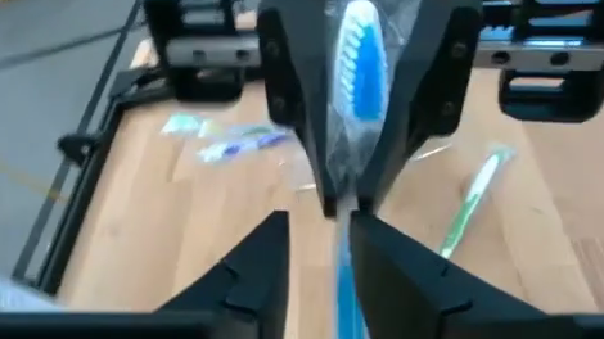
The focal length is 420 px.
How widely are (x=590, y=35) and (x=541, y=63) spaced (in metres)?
0.02

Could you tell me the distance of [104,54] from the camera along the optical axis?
2488 mm

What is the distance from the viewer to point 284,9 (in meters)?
0.14

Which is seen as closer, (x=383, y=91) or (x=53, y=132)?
(x=383, y=91)

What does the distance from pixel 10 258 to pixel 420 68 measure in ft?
6.87

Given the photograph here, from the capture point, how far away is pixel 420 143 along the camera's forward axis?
16.5cm

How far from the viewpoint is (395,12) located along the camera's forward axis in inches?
5.52

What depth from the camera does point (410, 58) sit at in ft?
0.44

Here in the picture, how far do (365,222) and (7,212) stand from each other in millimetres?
2311

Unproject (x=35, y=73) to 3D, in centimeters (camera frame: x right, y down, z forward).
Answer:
(-177.0, -63.3, 261.8)

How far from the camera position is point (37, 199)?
189.3 cm

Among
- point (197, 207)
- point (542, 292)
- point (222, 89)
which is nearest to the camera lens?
point (222, 89)

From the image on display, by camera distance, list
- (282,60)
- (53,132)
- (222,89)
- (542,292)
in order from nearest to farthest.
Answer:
(282,60) → (222,89) → (542,292) → (53,132)

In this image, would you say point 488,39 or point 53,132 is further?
point 53,132

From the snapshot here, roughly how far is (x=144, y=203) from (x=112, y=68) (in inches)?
84.48

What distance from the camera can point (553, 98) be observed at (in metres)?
0.18

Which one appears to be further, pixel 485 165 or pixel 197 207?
pixel 197 207

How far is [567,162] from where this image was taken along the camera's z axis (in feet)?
1.30

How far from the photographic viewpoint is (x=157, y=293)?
440 millimetres

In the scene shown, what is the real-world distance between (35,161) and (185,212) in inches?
79.13

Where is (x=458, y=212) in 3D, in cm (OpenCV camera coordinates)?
(14.5, 4.0, 39.9)

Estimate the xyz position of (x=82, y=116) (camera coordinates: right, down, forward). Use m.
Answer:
(-1.184, -0.287, 2.160)

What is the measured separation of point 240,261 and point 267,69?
0.332 ft
